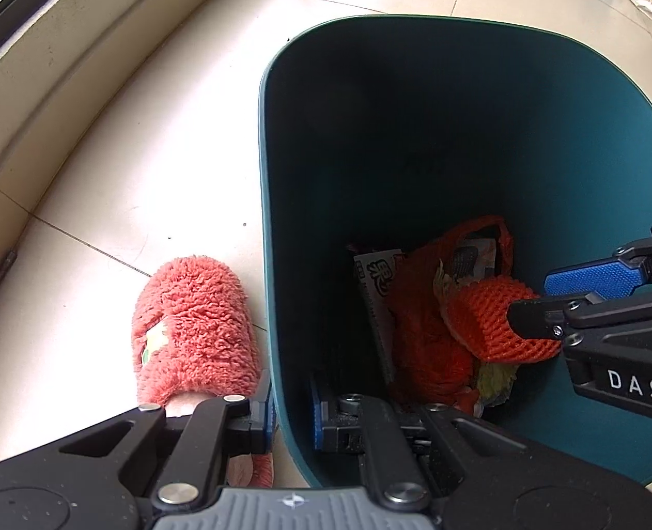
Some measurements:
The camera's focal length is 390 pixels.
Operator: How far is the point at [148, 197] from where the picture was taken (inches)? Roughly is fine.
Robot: 18
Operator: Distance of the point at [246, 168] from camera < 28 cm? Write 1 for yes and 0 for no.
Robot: 0
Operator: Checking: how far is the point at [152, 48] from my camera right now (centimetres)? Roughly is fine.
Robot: 56
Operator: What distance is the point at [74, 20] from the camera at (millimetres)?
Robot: 387
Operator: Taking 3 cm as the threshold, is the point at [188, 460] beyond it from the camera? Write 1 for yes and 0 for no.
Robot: 1
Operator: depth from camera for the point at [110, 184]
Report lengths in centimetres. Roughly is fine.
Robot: 47
